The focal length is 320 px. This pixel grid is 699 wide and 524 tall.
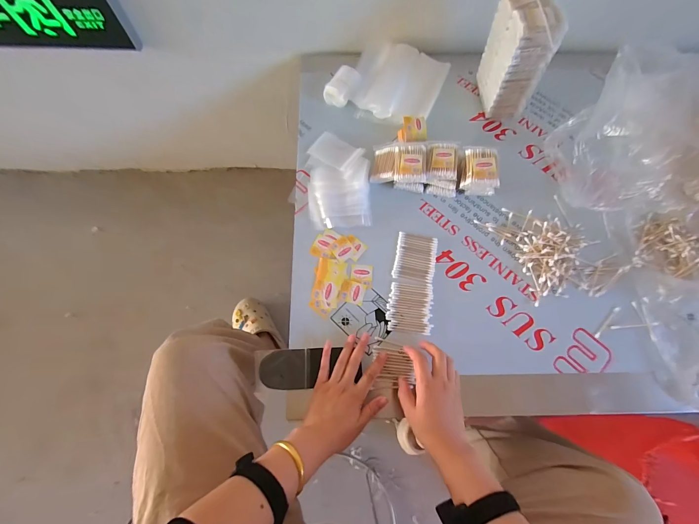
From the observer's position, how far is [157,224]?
1119 mm

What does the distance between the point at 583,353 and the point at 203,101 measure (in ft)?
3.784

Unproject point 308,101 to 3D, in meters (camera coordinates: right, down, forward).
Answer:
(-0.089, -0.344, 0.680)

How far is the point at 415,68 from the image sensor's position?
2.254 ft

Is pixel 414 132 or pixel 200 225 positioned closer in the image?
pixel 414 132

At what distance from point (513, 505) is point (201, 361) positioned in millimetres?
439

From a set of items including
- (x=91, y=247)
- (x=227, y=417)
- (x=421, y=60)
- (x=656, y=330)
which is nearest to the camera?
(x=227, y=417)

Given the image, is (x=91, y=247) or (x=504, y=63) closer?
(x=504, y=63)

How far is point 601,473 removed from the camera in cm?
43.3

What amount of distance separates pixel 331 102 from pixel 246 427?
2.076ft

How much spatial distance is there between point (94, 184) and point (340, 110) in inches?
36.19

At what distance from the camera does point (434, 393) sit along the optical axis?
0.433 m

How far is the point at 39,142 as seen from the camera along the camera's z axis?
3.707ft

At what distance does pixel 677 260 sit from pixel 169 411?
0.873m

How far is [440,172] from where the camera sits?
22.78 inches

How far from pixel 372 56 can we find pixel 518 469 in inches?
33.40

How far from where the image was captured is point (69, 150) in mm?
1114

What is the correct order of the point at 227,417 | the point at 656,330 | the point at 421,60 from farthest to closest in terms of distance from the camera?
the point at 421,60, the point at 656,330, the point at 227,417

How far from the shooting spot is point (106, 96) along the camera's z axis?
40.83 inches

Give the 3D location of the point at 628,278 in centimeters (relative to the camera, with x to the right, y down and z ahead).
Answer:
(49.1, 2.9, 55.7)

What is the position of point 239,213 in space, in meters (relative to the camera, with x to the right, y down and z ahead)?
(-0.408, -0.178, 1.169)

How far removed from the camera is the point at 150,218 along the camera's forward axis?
1.112m
